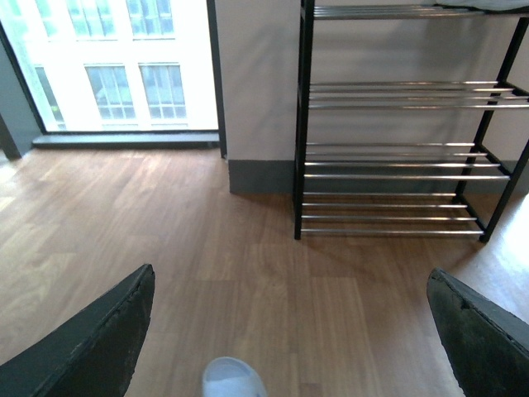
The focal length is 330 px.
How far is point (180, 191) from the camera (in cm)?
110.0
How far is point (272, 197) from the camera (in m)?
1.066
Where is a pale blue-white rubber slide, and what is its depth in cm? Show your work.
Pixel: (228, 376)
Opposite edges: (202, 377), (259, 377)
Size in pixels = 259 - 202 = 57 px
Physical size ≈ 10.2 cm
Distance from the camera = focal length × physical size / size in pixels = 330 × 10.2 / 57 = 59.1 cm
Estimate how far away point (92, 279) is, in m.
0.775
